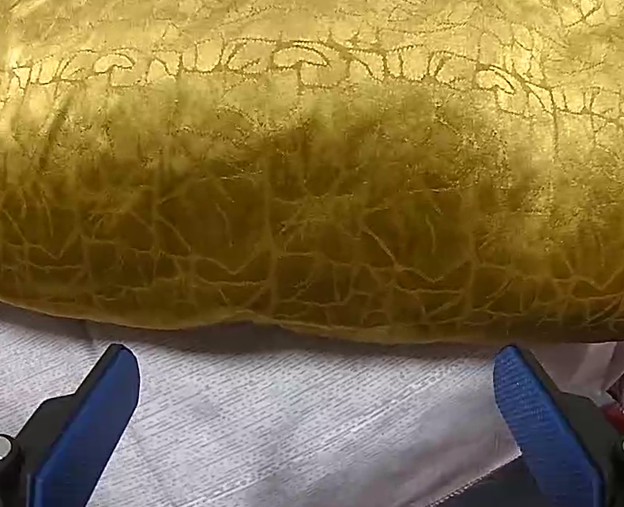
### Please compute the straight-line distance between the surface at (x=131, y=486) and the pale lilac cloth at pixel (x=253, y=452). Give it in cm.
5.9 cm

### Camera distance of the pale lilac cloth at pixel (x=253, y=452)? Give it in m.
0.194 m

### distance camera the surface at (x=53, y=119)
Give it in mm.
157 mm

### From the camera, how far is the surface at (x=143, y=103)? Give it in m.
0.153 m

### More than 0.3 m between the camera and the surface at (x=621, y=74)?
no

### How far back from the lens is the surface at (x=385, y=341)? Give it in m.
0.188 m

